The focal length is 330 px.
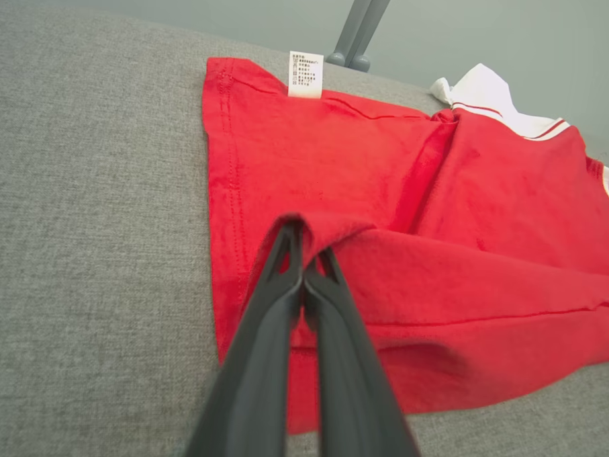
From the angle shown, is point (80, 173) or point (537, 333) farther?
point (537, 333)

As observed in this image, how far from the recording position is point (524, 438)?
0.15m

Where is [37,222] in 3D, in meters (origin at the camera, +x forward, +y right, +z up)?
(0.129, -0.111, 0.002)

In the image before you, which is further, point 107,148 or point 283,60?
point 283,60

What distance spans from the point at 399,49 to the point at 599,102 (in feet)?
1.76

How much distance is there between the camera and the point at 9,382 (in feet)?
0.33

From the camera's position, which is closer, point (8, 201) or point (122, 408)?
point (122, 408)

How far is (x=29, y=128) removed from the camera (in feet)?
0.50

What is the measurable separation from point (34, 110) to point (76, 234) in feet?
0.27

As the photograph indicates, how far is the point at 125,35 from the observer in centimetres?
22.4

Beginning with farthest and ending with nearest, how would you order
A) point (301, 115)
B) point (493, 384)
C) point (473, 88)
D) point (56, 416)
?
point (473, 88) → point (301, 115) → point (493, 384) → point (56, 416)

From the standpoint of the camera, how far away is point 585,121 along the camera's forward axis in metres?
0.81

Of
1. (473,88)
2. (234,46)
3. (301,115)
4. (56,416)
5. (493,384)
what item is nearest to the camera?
(56,416)

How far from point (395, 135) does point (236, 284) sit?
0.577 feet

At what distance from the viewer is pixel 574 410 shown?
17.0cm

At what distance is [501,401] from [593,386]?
0.07 metres

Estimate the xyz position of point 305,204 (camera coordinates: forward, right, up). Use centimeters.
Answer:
(17.8, 0.1, 1.3)

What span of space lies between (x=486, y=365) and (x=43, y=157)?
0.23m

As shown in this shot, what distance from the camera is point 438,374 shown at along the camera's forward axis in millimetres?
153

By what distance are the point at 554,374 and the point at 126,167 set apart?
24.6cm

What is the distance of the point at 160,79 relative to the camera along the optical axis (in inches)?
8.06

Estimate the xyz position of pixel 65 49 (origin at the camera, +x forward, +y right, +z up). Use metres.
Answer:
(0.193, -0.151, 0.113)

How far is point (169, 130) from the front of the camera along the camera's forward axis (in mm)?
181
